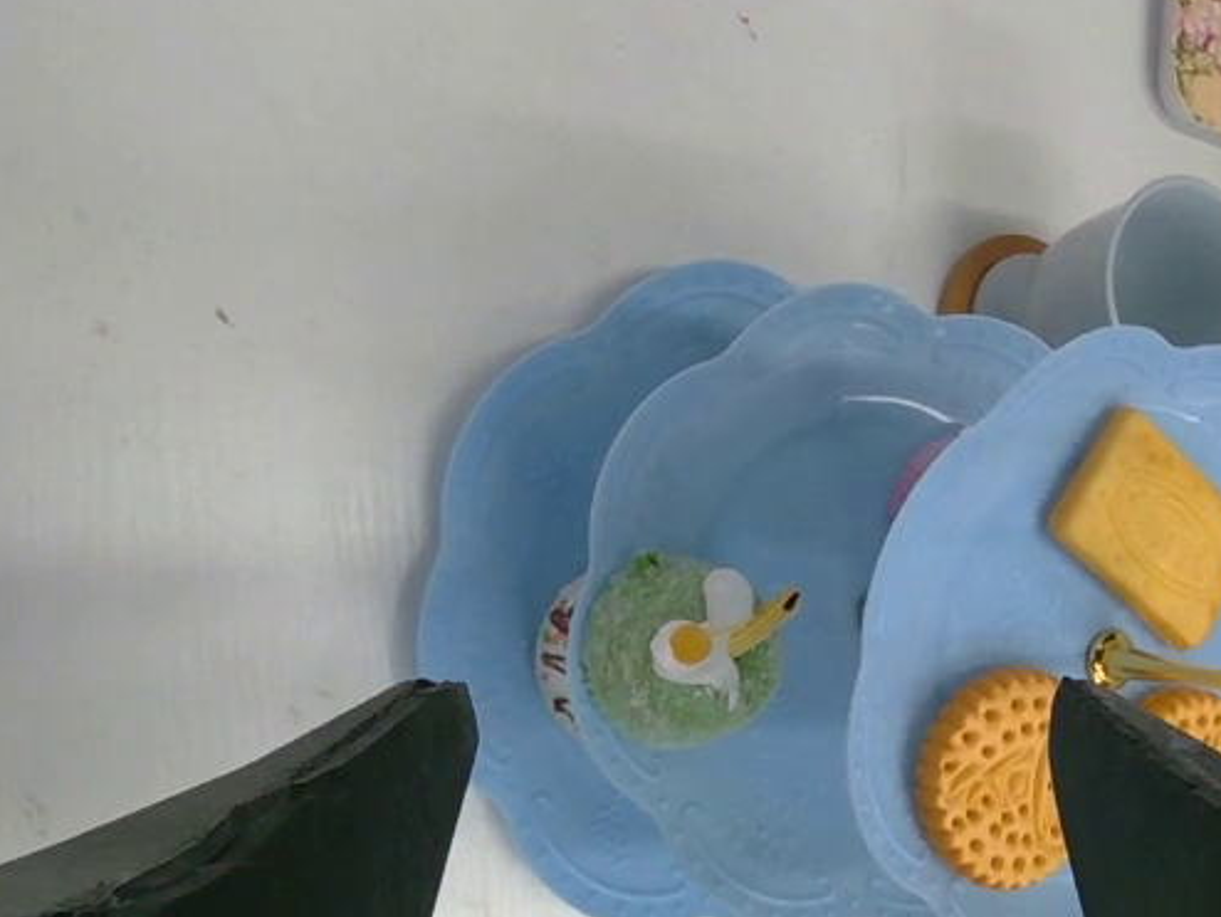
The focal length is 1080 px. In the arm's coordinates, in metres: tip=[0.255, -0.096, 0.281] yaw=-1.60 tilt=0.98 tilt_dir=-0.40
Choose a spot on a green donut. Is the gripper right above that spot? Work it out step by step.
Green donut: pixel (683, 648)
Going straight down, the gripper lands at: (422, 635)
Gap right in the image: about 0.045 m
Gap up in the image: about 0.000 m
Image right, in the arm's axes = (cos(yaw), sin(yaw)) = (cos(-1.60), sin(-1.60)) = (-0.029, -1.000)
Image up, in the arm's axes = (-sin(yaw), cos(yaw)) = (1.000, -0.029)
Move = gap right * image right + gap up * image up = 0.045 * (-0.029, -1.000) + 0.000 * (1.000, -0.029) = (-0.001, -0.045) m
New position = tip + move = (0.255, -0.096) + (-0.001, -0.045) = (0.254, -0.141) m
Distance to move = sqrt((-0.001)^2 + (-0.045)^2) = 0.045 m
Lined up (within 0.02 m)? 0.045 >= 0.02, so no
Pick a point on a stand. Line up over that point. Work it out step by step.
Stand: pixel (789, 463)
Going straight down, the gripper lands at: (422, 635)
Gap right in the image: about 0.096 m
Gap up in the image: about 0.055 m
Image right, in the arm's axes = (cos(yaw), sin(yaw)) = (cos(-1.60), sin(-1.60)) = (-0.029, -1.000)
Image up, in the arm's axes = (-sin(yaw), cos(yaw)) = (1.000, -0.029)
Move = gap right * image right + gap up * image up = 0.096 * (-0.029, -1.000) + 0.055 * (1.000, -0.029) = (0.052, -0.098) m
New position = tip + move = (0.255, -0.096) + (0.052, -0.098) = (0.307, -0.194) m
Distance to move = sqrt(0.052^2 + (-0.098)^2) = 0.111 m
Lined up already (within 0.02 m)? 0.111 >= 0.02, so no
